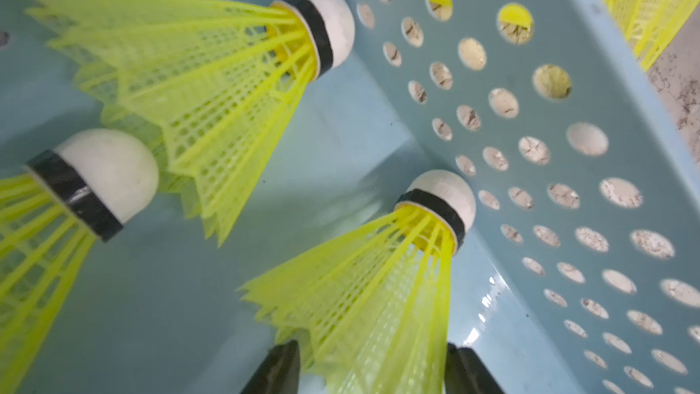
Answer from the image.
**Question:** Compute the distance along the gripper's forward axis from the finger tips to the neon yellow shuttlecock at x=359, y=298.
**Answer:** 11 millimeters

